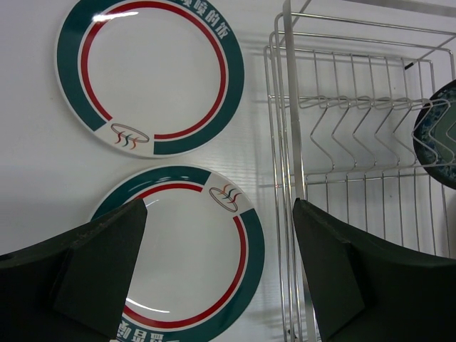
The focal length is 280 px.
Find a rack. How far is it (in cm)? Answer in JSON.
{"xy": [350, 81], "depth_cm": 40.0}
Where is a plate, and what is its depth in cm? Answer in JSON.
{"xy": [151, 70], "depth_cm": 31.5}
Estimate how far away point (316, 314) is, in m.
0.114
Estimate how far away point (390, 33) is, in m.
0.428
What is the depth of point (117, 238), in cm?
11.4
